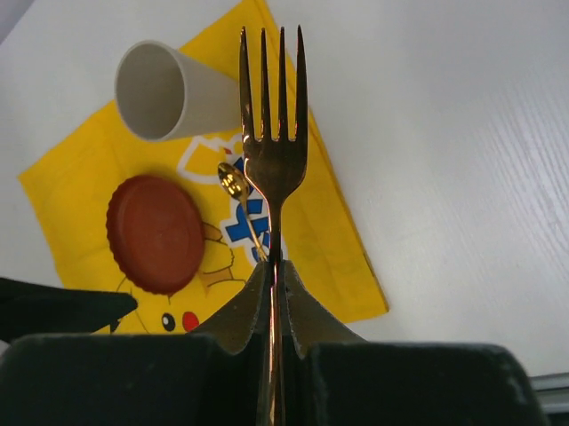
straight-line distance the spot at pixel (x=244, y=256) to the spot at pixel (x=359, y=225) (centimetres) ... 15.8
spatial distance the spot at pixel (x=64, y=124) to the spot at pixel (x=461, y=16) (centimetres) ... 56.7
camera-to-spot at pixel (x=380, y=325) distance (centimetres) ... 39.3
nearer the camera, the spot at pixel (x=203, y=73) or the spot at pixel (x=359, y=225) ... spot at pixel (x=203, y=73)
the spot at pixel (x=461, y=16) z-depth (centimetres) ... 30.8
